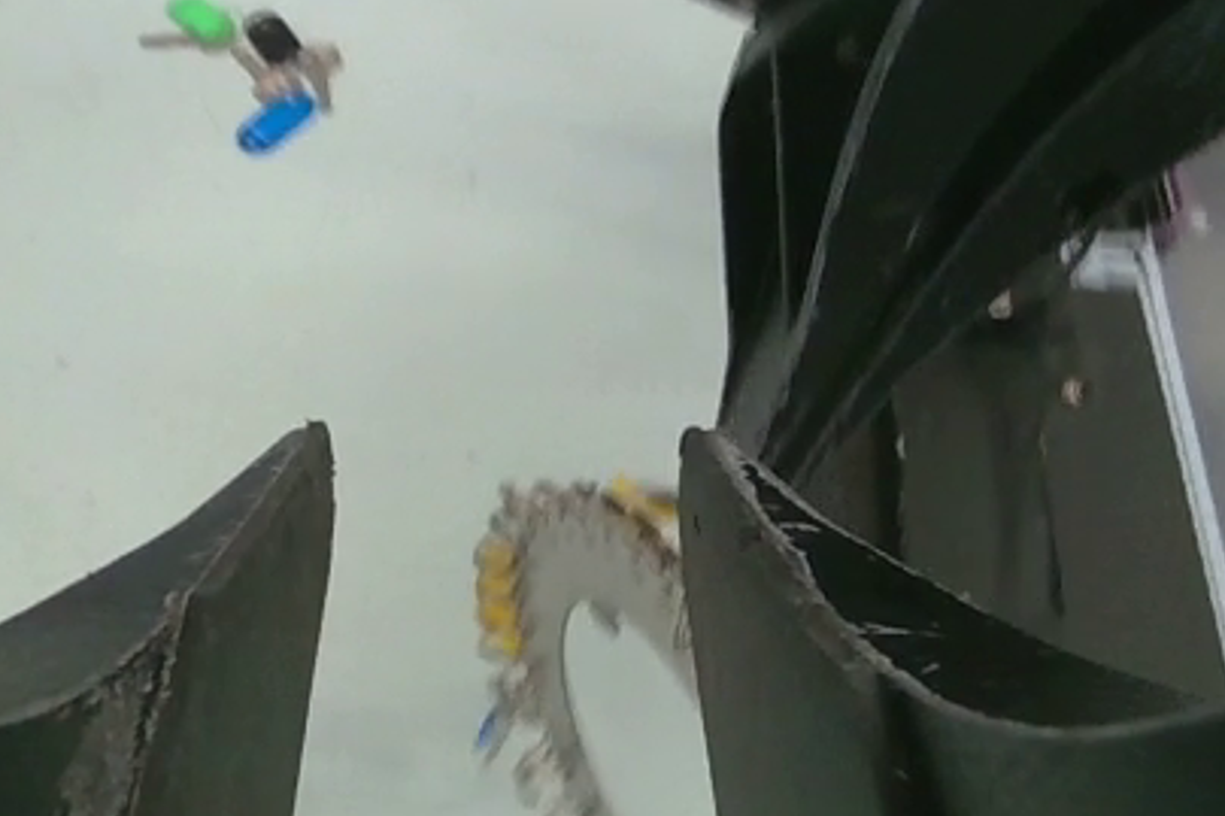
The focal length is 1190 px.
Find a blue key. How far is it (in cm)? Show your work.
Position in the image: (292, 113)
Edges: (240, 149), (311, 97)
Span in the image = sqrt((311 - 240)^2 + (149 - 97)^2) = 88 px
True span ≈ 4.8 cm
Depth = focal length * true span / span in the image = 1190 * 4.8 / 88 = 64.9 cm
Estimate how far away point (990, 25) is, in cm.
15.2
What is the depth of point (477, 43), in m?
0.667
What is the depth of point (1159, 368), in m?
0.525
